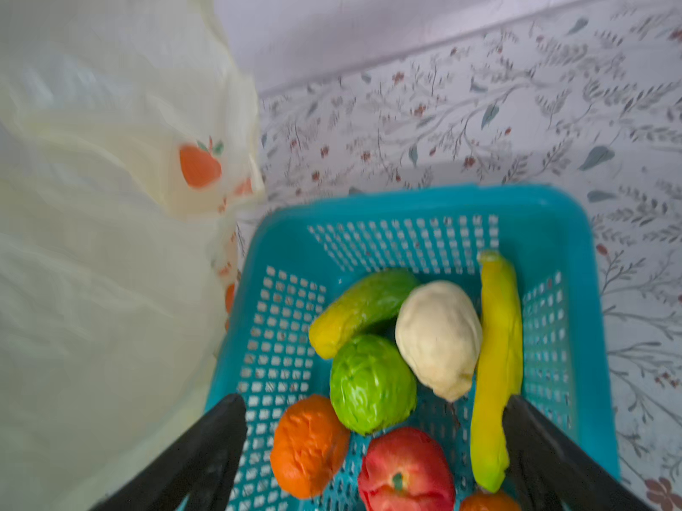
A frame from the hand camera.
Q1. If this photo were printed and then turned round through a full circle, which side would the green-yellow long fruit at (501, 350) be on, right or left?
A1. Right.

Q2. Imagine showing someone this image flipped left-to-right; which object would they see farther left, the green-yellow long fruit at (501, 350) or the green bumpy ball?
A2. The green-yellow long fruit.

